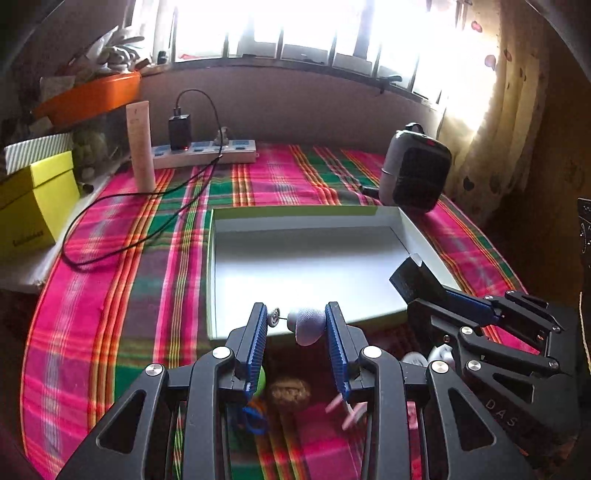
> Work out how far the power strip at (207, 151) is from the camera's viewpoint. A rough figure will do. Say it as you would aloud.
thirty-seven centimetres
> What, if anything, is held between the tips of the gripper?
A small, rounded lilac-grey object
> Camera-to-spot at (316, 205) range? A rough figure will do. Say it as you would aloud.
twenty-six centimetres
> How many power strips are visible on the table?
One
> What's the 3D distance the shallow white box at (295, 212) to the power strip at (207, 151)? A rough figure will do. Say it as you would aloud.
twenty-five centimetres
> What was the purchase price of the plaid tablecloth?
The price of the tablecloth cannot be determined from the photo.
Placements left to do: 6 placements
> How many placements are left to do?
There are 6 placements left to do.
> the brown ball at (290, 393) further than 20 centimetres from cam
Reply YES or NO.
NO
